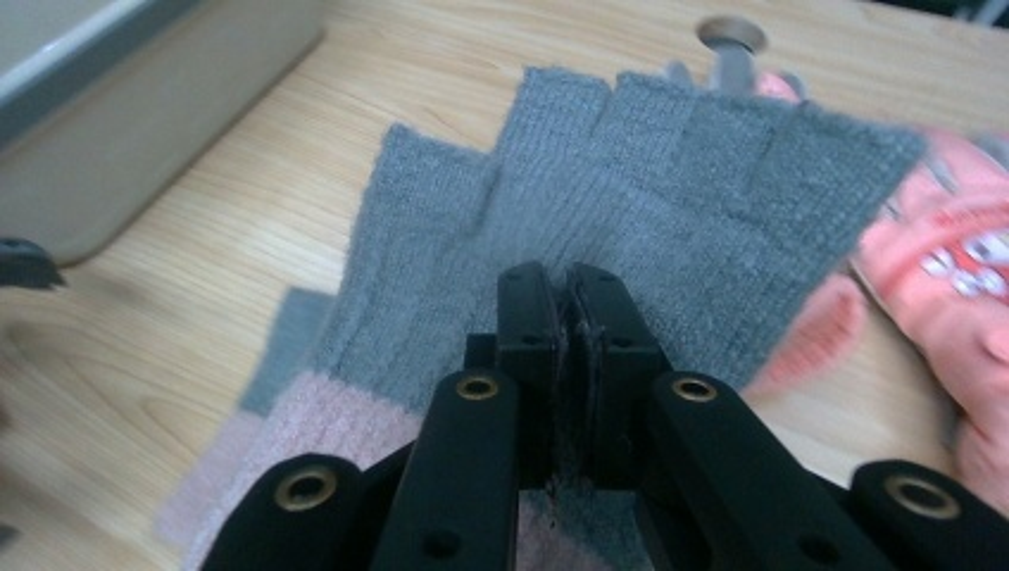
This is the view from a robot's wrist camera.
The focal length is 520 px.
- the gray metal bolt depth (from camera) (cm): 37.2
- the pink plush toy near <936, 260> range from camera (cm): 22.8
